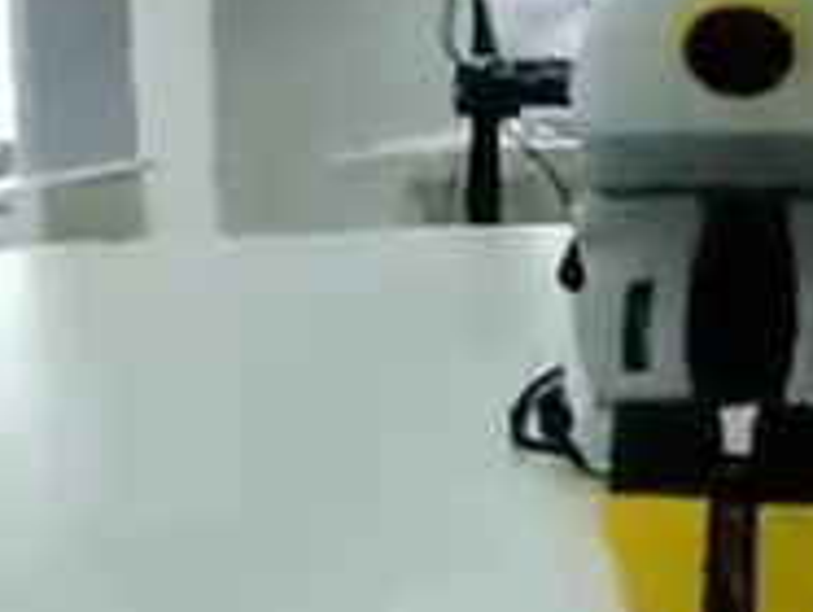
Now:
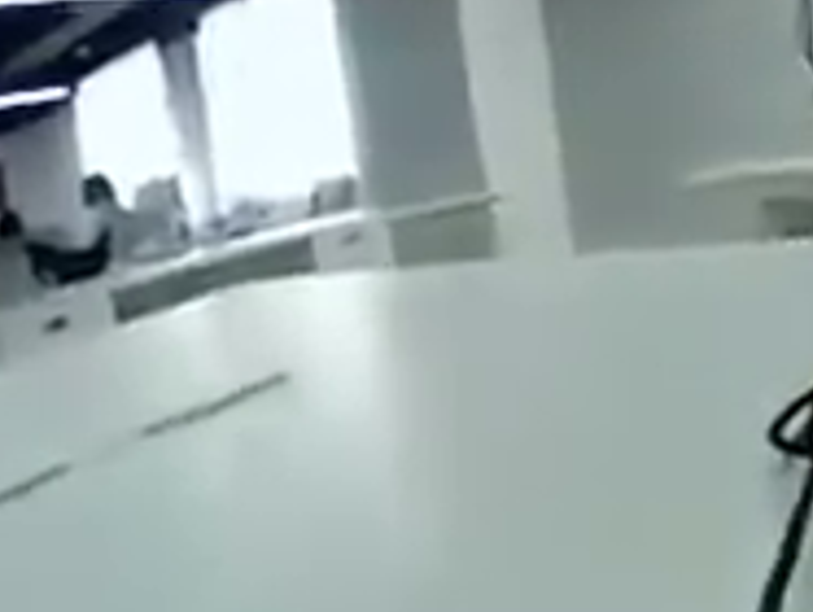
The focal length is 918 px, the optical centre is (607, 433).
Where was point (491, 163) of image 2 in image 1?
[146, 132]
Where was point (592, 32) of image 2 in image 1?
[255, 1]
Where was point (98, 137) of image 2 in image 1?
out of view
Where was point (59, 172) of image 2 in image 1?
out of view
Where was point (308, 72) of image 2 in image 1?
out of view
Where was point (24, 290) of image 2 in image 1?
out of view
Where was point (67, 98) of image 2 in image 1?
out of view
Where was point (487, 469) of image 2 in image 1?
out of view
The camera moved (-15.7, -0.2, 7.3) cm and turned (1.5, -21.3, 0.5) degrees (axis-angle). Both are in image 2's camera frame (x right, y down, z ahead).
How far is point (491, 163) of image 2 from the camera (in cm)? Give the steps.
Match in image 1: (146, 132)
Lens distortion: too large to triangulate
Estimated depth ≈ 467.2 cm
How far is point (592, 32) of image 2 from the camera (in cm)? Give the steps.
Match in image 1: (255, 1)
Lens distortion: too large to triangulate
Estimated depth ≈ 551.6 cm
